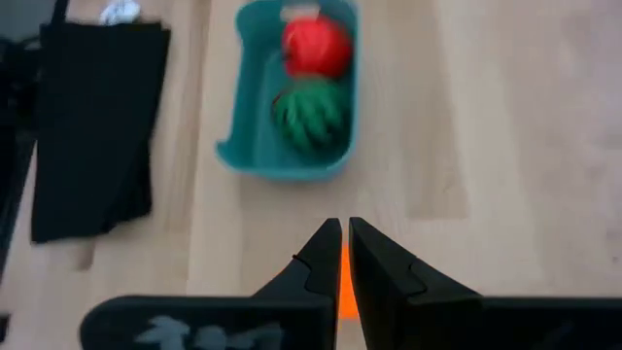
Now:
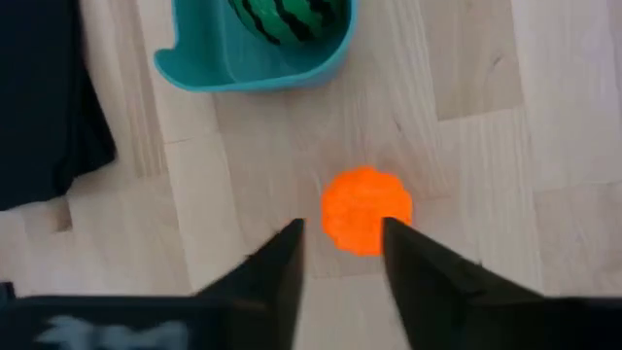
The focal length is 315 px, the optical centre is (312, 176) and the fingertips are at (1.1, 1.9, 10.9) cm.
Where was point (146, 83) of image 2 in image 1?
[192, 160]
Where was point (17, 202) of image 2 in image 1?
[57, 237]
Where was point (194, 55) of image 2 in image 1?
[238, 147]
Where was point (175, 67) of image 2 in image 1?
[226, 153]
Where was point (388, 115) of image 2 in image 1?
[371, 210]
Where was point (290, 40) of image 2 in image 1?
[307, 148]
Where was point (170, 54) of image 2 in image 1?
[224, 144]
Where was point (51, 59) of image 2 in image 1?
[129, 133]
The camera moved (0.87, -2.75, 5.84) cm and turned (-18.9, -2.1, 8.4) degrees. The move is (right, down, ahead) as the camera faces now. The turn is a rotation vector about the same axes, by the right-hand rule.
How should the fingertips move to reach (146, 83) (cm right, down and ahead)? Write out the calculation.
Same point in image 1: (192, 160)
Lens distortion: small
Without the rotation = (192, 160) rotated by (18.9, 2.1, -8.4) degrees = (189, 70)
Parallax in x = 189 − 146 = 43 px
Pixels from centre = 189 − 312 = -123 px
Depth = (focal length × move right − pixels from centre × move ahead) / parallax = (315 × 0.87 − (-123) × 5.84) / 43 = (274.05 − (-718.32)) / 43 = 992.37 / 43 = 23.1 cm
Right of the camera = (x − centre x) × depth / focal length = (146 − 312) × 23.1 / 315 = -12.2 cm
Down from the camera = (y − centre y) × depth / focal length = (83 − 176) × 23.1 / 315 = -6.8 cm
From the fingertips = (right, down, depth) − fingertips = (-12.2, -6.8, 23.1) − (1.1, 1.9, 10.9) = (-13.3, -8.7, 12.2) cm
Would the fingertips close on that exact spot? no
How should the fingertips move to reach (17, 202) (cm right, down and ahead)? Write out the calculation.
Same point in image 1: (57, 237)
Lens distortion: small
Without the rotation = (57, 237) rotated by (18.9, 2.1, -8.4) degrees = (85, 166)
Parallax in x = 85 − 17 = 68 px
Pixels from centre = 85 − 312 = -227 px
Depth = (focal length × move right − pixels from centre × move ahead) / parallax = (315 × 0.87 − (-227) × 5.84) / 68 = (274.05 − (-1325.68)) / 68 = 1599.73 / 68 = 23.5 cm
Right of the camera ≈ -22.3 cm
Down from the camera ≈ 2.0 cm
From the fingertips = (right, down, depth) − fingertips = (-22.3, 2.0, 23.5) − (1.1, 1.9, 10.9) = (-23.4, 0.1, 12.6) cm
Would the fingertips close on that exact spot? no
